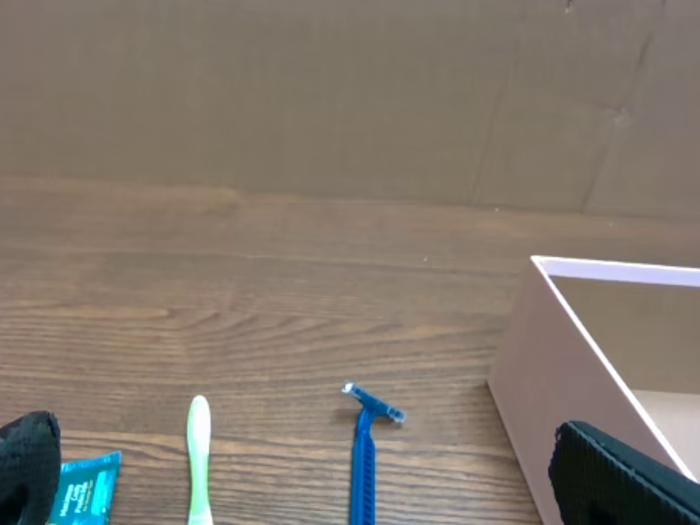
| the surface at (x=89, y=65) ↔ the cardboard wall @ (x=276, y=73) distance | 20.1 cm. |
| distance from camera to the cardboard wall @ (x=276, y=73) | 53.7 cm. |
| d(the surface at (x=620, y=370), the surface at (x=691, y=401)) | 5.9 cm. |
| d(the surface at (x=640, y=482), the surface at (x=277, y=378)) | 28.3 cm. |
| real distance the surface at (x=82, y=364) to the surface at (x=287, y=106) | 35.3 cm. |
